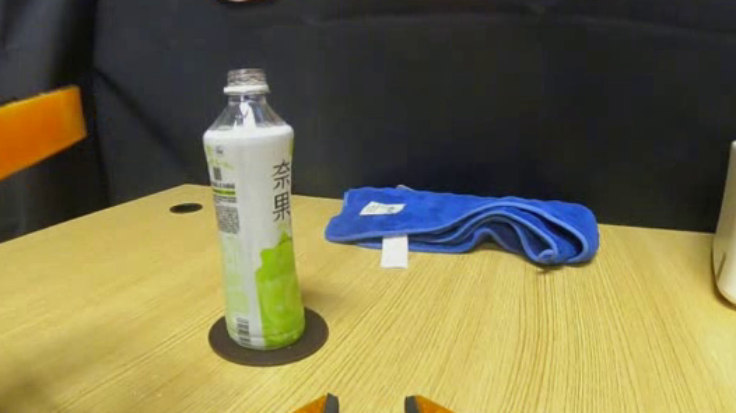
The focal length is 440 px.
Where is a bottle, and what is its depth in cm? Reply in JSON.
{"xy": [246, 142], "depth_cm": 25.7}
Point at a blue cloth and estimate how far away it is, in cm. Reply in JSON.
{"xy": [546, 228], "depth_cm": 43.0}
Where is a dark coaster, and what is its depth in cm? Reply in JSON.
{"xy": [259, 359], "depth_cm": 29.0}
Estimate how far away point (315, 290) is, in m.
0.401
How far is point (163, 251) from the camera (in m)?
0.505
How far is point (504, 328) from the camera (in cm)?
31.7
